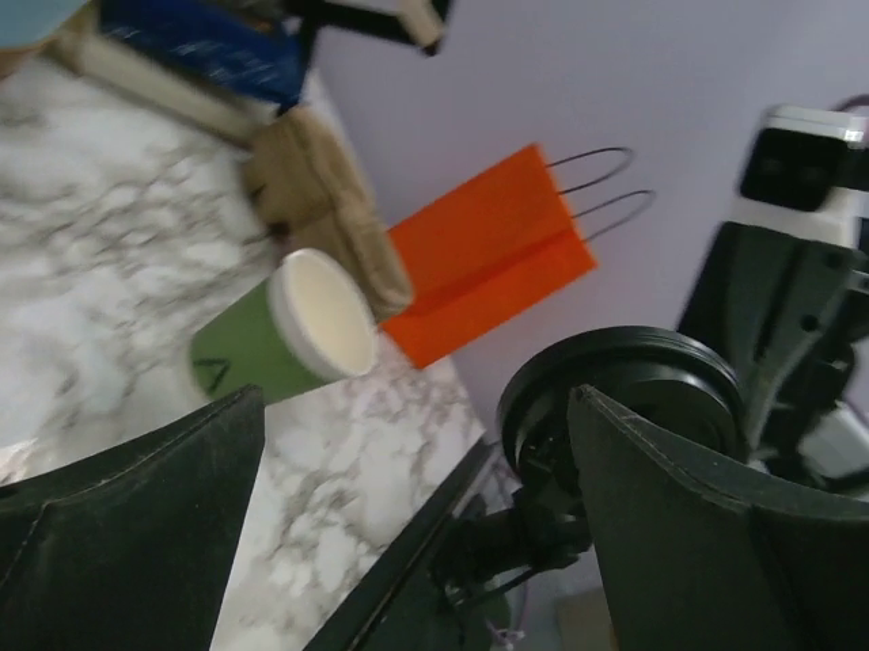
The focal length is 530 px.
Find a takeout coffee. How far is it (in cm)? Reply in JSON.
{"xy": [279, 332], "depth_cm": 31.2}
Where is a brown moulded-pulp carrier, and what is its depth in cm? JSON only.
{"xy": [319, 190], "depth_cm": 48.5}
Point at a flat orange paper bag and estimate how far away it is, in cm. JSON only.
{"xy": [496, 251], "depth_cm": 64.3}
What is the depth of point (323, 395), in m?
0.504
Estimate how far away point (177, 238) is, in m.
0.424
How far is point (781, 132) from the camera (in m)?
0.254
